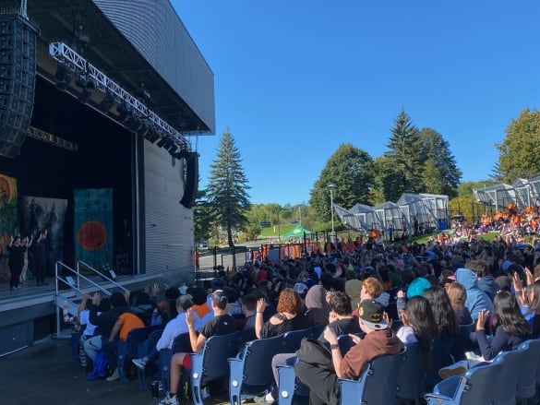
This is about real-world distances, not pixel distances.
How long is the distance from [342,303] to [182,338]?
1916mm

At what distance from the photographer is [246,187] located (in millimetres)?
52357

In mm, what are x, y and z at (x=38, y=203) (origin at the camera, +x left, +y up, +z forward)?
(7564, -31, 15812)

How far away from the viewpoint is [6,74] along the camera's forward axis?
787 cm

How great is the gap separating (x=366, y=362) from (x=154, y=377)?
381 cm

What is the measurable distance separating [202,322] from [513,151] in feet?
184

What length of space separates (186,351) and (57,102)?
1212 centimetres

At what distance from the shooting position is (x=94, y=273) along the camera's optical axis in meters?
16.7

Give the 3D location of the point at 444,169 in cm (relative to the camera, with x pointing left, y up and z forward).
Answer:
(-2554, 486, 6690)

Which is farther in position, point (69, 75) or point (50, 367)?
point (69, 75)

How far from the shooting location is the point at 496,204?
1308 inches

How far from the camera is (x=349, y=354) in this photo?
3454 mm

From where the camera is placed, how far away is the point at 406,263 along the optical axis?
12479mm

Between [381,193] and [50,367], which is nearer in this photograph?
[50,367]

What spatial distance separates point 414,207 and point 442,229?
295cm

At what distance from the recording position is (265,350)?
4.50 m

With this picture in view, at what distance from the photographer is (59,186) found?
1740 cm

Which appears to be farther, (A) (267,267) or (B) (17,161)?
(B) (17,161)

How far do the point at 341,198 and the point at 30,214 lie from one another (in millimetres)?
44086

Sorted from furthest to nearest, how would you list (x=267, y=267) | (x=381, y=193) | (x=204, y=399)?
(x=381, y=193) > (x=267, y=267) > (x=204, y=399)

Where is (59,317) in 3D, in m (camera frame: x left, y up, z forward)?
(4.58, -2.52, 10.50)

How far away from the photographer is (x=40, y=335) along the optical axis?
1012 cm

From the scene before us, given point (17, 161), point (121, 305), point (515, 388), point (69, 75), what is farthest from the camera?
point (17, 161)
